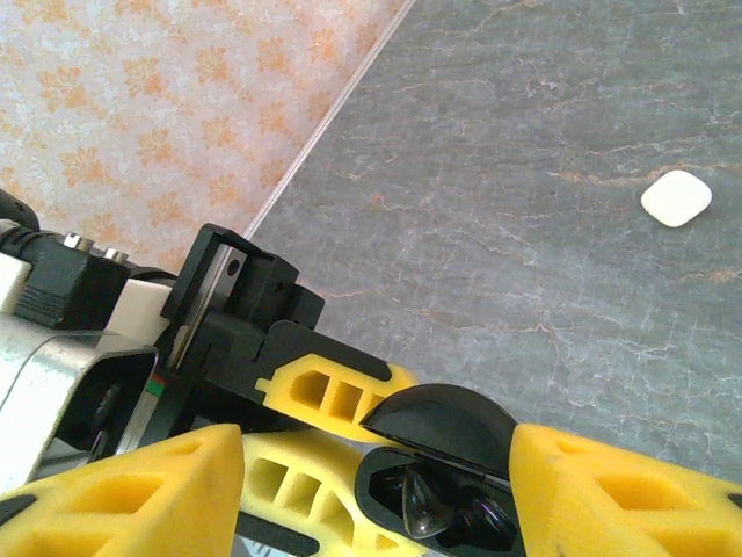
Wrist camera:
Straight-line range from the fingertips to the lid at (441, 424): 2.0 centimetres.
